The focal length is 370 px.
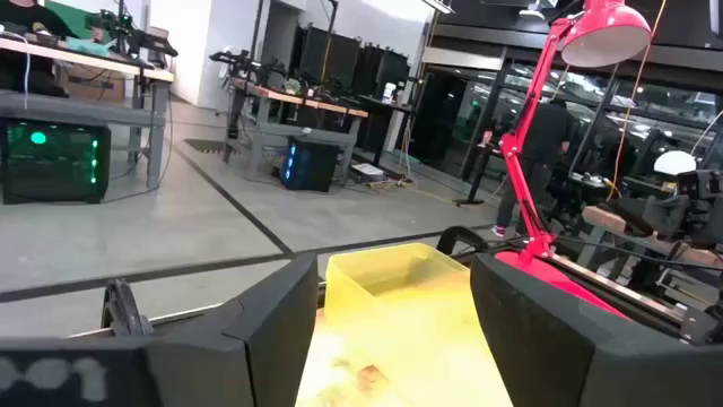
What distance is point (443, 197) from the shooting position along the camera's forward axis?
5.038m

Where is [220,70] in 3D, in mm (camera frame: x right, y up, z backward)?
(-1566, 1498, -3987)

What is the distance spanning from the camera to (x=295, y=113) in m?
3.647

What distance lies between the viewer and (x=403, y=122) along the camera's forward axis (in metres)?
5.455

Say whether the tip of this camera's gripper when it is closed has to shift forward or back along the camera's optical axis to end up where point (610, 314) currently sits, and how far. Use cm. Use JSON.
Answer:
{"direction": "back", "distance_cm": 4.2}

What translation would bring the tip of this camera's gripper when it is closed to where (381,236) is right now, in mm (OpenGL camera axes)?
(137, -230, -3012)

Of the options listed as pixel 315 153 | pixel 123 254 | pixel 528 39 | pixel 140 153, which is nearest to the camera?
pixel 123 254

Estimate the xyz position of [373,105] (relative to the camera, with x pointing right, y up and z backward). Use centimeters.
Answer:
(11.2, 119.9, -431.8)

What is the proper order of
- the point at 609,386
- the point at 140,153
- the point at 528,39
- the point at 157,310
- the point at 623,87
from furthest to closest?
the point at 528,39, the point at 623,87, the point at 140,153, the point at 157,310, the point at 609,386

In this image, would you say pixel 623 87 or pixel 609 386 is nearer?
pixel 609 386

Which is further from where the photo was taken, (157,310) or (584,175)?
(584,175)

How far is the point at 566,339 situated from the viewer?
0.208 ft

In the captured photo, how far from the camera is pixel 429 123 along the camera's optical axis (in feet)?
18.356

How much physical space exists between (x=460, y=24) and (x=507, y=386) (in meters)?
5.891

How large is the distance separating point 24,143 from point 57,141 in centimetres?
13.6

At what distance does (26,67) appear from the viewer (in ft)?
6.873

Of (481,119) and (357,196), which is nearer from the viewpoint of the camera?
(357,196)

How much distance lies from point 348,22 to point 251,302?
495.4 centimetres

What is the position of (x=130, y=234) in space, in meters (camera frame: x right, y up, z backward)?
(-1.343, -0.155, -2.089)

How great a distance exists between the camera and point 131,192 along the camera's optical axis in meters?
2.595

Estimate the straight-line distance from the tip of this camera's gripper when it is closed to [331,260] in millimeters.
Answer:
296

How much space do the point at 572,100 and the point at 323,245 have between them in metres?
3.505

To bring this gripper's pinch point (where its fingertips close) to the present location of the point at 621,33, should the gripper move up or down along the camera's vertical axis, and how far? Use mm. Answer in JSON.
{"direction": "up", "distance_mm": 290}

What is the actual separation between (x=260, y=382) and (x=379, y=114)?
15.287 feet

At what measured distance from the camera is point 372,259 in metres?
0.453

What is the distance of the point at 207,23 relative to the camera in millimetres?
3820

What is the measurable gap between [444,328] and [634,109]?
4697mm
